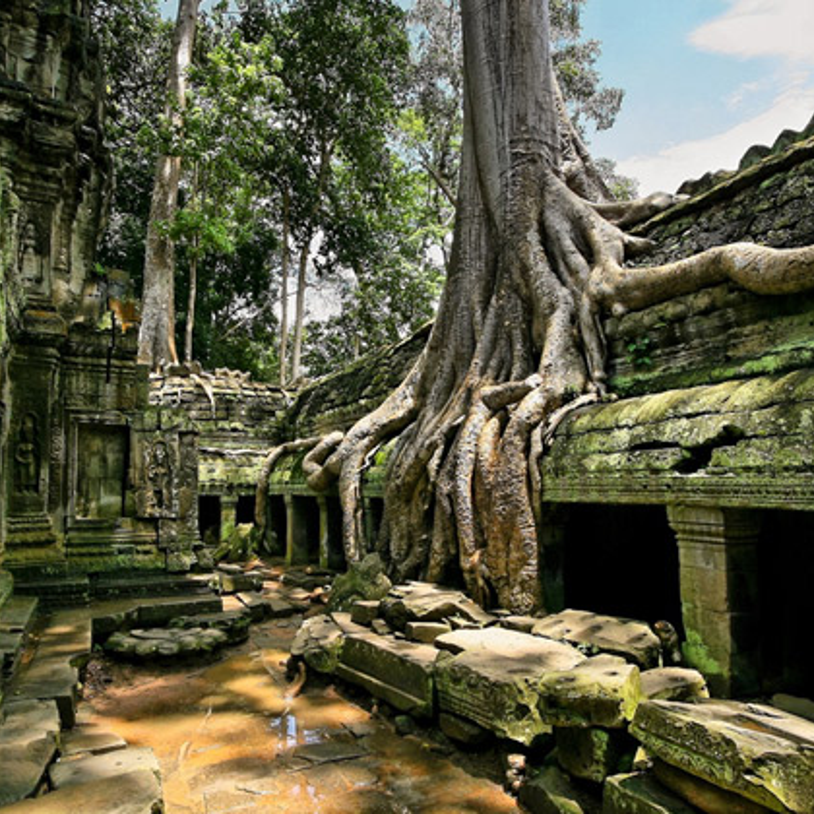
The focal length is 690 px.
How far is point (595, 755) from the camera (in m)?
3.11
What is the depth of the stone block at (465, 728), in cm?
379.1
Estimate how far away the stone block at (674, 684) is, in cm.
333.6
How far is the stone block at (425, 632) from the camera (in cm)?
472.7
